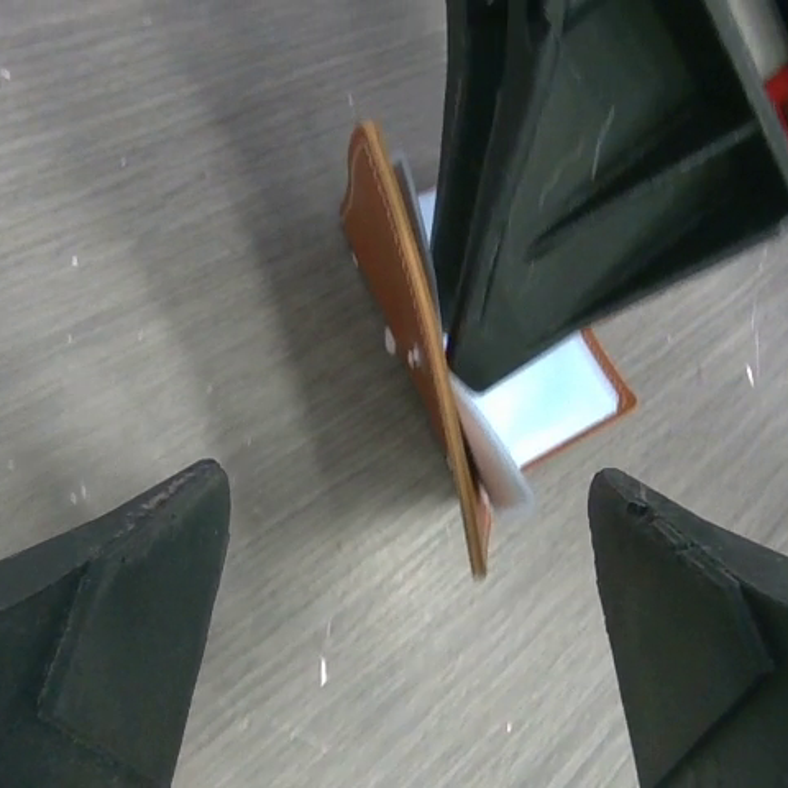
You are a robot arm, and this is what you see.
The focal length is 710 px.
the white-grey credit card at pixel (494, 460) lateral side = right
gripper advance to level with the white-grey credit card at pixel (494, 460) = 15 mm
